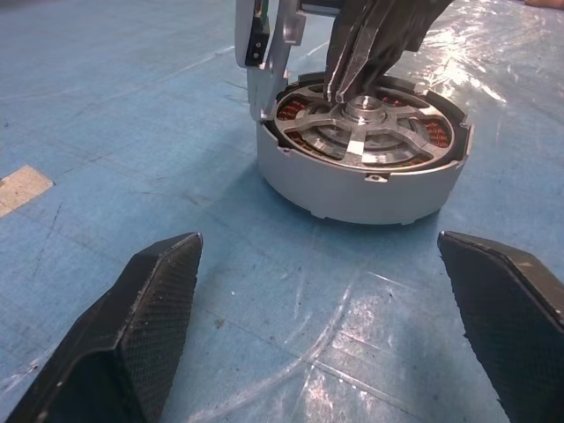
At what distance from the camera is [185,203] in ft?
0.485

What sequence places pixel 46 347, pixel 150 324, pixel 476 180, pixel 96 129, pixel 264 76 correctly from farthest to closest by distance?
1. pixel 96 129
2. pixel 476 180
3. pixel 264 76
4. pixel 46 347
5. pixel 150 324

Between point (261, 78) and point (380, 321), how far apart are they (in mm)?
95

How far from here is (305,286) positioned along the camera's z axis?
12.0 cm

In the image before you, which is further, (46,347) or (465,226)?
(465,226)

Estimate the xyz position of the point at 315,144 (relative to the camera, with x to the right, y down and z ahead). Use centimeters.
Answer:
(1.2, -2.7, 13.3)

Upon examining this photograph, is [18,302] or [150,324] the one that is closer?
[150,324]

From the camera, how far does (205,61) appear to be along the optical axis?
0.884 ft

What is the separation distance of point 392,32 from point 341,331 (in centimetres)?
12.0

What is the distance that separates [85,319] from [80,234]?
81mm

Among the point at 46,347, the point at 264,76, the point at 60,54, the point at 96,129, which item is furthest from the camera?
the point at 60,54

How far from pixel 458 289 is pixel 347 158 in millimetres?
59

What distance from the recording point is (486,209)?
0.152 metres

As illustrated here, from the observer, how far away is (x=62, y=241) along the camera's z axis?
0.424 ft

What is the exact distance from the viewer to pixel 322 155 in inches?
5.02

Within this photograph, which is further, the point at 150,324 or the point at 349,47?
the point at 349,47

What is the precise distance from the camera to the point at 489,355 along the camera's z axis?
77 millimetres

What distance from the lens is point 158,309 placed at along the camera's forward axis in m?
0.071

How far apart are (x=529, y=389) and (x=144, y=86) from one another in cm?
24.8

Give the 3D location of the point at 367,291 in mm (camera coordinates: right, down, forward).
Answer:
(29, 27, 120)

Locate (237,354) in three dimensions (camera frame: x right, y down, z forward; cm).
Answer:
(-1.3, 4.1, 10.2)

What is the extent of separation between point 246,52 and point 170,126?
0.290 feet

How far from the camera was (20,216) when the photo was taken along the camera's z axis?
13.7 centimetres
